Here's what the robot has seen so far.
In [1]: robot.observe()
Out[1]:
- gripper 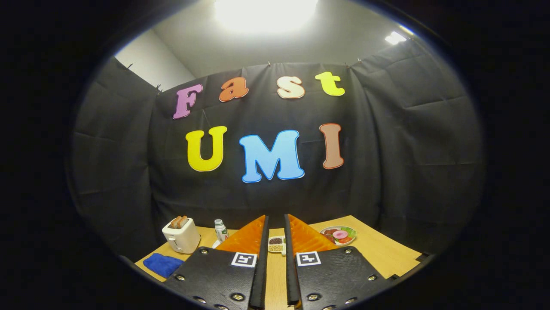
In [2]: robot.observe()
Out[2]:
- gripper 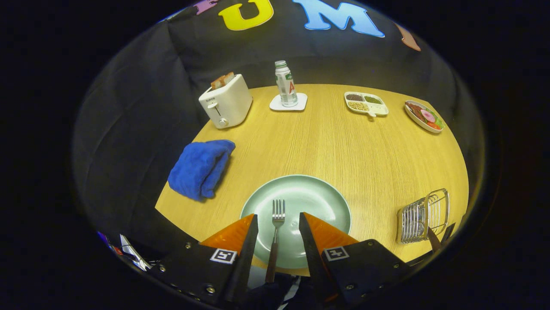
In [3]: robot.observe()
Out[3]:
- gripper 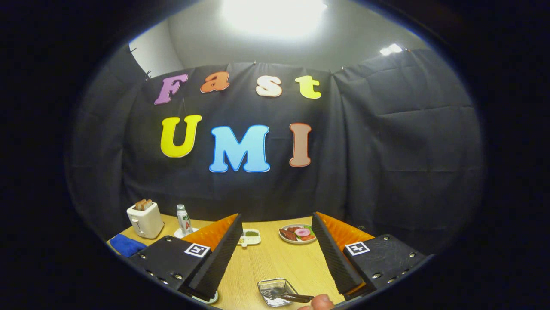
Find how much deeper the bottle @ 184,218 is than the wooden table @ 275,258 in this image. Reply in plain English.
72 mm farther.
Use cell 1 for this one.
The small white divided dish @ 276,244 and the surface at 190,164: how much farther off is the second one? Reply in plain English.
Depth difference is 229 mm.
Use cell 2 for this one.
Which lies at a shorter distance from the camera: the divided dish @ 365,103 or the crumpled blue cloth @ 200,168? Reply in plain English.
The crumpled blue cloth is in front.
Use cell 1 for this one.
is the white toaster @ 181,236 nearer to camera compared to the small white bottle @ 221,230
yes
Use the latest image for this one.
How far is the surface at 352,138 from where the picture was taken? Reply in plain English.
Depth: 898 mm.
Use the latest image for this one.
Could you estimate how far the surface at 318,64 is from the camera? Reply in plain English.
It's roughly 1025 mm from the lens.
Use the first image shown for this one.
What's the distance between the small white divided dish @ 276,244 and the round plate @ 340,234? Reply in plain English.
The distance is about 340 mm.
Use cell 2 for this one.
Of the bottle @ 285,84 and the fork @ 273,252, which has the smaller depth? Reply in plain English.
Closer: the fork
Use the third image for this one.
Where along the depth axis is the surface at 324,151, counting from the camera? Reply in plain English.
953 mm or so.
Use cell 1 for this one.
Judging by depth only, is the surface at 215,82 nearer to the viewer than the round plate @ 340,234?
no
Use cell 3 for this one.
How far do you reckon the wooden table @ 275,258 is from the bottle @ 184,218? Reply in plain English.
roughly 473 mm
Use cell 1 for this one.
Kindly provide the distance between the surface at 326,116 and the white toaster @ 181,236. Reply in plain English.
It's about 1157 mm.
